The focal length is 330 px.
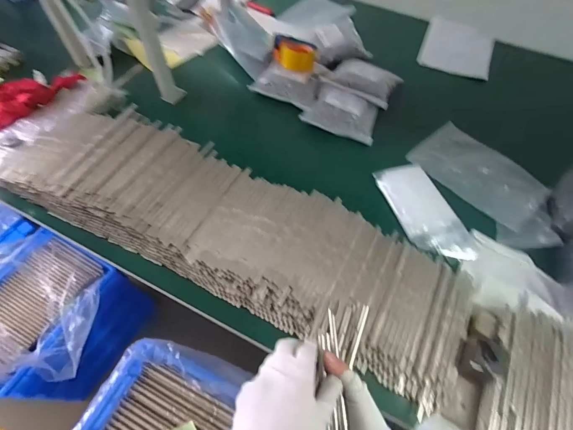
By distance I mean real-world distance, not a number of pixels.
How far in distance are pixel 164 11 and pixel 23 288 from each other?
3.120 ft

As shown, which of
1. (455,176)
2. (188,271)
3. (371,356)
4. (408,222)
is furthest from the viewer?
(455,176)

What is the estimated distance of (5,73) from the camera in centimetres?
90.9

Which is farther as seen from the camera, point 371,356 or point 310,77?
point 310,77

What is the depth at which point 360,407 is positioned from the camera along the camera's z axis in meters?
0.345

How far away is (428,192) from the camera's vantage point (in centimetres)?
72.8

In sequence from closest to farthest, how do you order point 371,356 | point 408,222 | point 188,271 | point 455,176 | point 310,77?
1. point 371,356
2. point 188,271
3. point 408,222
4. point 455,176
5. point 310,77

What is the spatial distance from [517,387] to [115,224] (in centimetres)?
73.9

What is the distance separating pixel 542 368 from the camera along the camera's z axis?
52.5 centimetres

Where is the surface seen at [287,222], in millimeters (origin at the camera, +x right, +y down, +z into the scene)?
(2, 15, 629)

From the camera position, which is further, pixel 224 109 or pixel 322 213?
pixel 224 109

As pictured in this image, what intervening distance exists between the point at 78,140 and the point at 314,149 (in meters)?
0.512

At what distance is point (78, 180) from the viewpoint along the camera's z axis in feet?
1.984

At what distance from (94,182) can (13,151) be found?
0.959ft

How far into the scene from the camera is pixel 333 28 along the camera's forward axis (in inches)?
37.80

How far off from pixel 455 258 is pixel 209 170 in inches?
21.22

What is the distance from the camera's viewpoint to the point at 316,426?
30.3 cm

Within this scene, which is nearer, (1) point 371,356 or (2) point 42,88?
(1) point 371,356

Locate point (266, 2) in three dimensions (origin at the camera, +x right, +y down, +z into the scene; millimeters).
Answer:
(-73, -761, 1171)

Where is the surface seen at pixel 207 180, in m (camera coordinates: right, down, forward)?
(-0.158, -0.070, 0.658)

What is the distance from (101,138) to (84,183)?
0.349 feet

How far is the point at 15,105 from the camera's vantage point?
74.3 cm

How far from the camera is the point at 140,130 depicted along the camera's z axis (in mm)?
678
